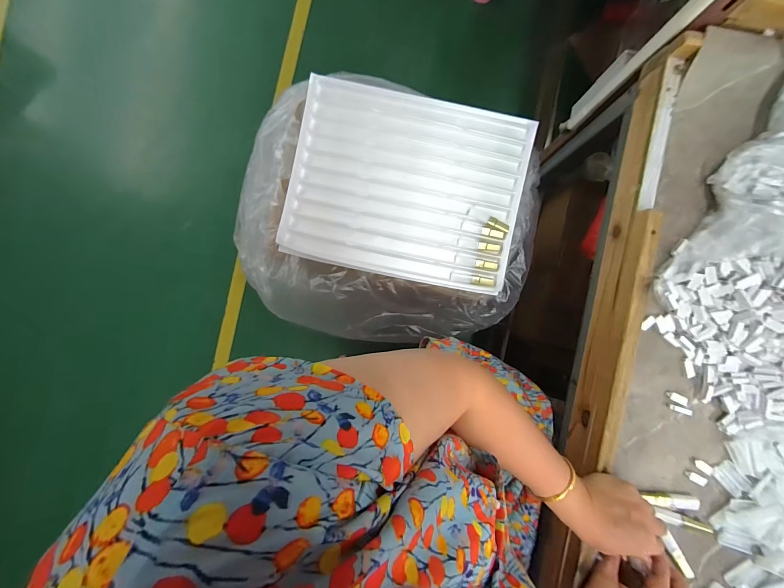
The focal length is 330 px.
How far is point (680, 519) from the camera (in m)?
0.414
